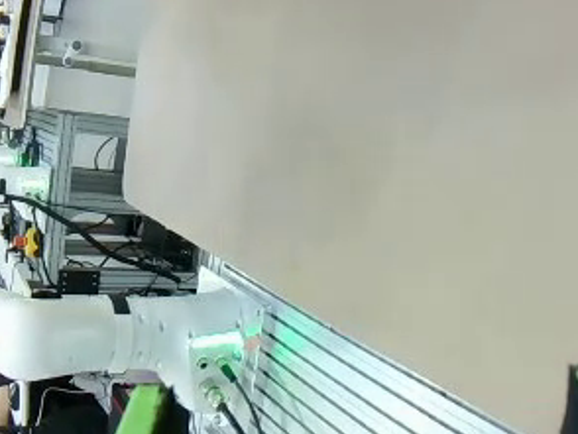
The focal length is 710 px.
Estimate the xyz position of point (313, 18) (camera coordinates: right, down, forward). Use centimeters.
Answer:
(2.3, -20.0, 69.1)

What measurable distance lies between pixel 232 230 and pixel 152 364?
33.2 centimetres

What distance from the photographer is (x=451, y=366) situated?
0.51 m

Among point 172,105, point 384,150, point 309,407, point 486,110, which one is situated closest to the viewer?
point 486,110

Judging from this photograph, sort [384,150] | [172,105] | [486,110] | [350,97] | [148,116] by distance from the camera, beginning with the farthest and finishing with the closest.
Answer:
[148,116], [172,105], [350,97], [384,150], [486,110]

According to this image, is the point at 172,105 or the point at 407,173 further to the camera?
the point at 172,105

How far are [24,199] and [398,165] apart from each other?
1.91 meters

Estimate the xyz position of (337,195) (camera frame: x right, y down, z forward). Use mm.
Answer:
(44, -20, 642)

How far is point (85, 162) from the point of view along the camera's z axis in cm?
290.4

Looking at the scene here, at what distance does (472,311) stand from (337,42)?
29.7 cm

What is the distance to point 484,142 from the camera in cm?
48.7

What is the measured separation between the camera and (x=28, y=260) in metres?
2.49

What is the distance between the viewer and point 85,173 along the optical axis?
9.007 ft

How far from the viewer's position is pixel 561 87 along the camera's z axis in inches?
16.83

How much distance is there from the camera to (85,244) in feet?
8.70

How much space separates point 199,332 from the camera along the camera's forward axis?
3.430ft

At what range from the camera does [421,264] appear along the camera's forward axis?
0.54 metres

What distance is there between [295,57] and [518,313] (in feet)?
1.25

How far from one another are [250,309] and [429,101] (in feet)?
1.98

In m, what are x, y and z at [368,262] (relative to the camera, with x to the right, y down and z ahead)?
(0.068, 0.039, 0.599)

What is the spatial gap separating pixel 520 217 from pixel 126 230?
2.50m

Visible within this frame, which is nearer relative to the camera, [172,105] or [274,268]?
[274,268]
